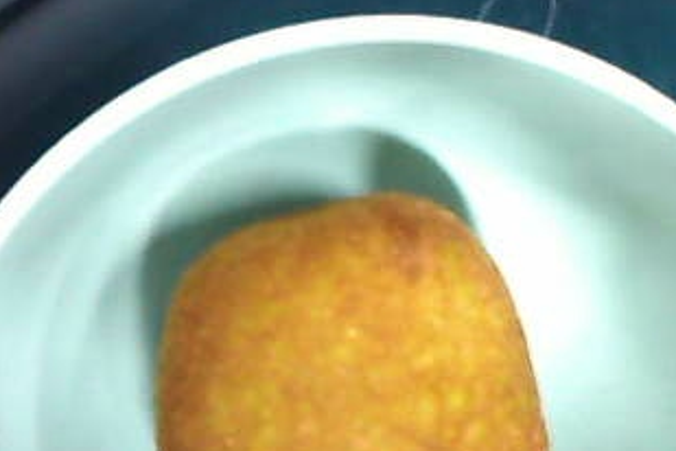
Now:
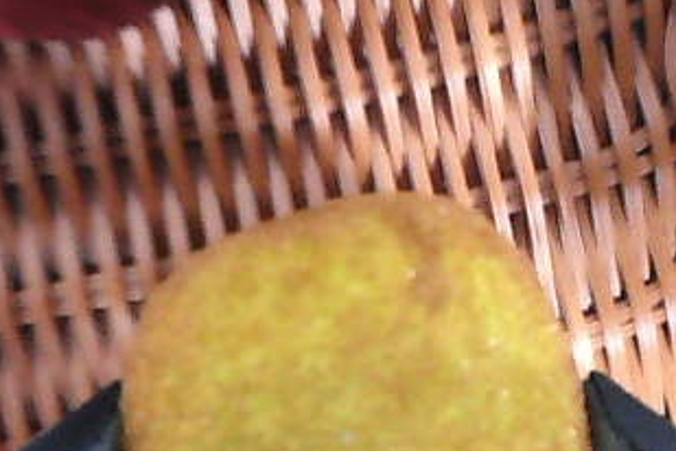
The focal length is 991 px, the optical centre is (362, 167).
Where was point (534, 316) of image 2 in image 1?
moved
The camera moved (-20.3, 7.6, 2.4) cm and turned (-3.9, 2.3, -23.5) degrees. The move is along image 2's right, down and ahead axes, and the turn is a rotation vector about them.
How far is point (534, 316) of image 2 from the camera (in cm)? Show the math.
Same point in image 1: it moved, so can't triangulate
Depth by eye ≈ 11.0 cm
